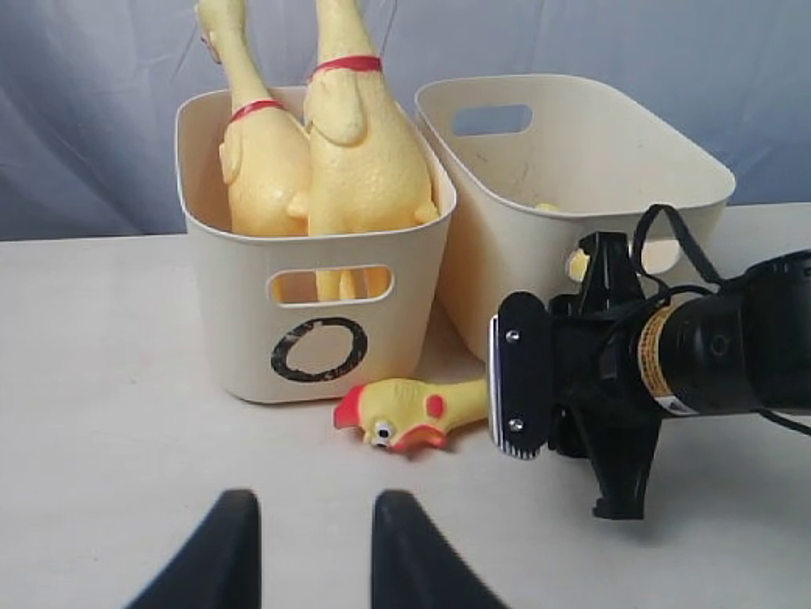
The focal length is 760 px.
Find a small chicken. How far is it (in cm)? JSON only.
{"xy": [400, 413], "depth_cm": 49.5}
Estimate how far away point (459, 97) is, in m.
0.680
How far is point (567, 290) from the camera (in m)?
0.518
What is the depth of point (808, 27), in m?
0.810
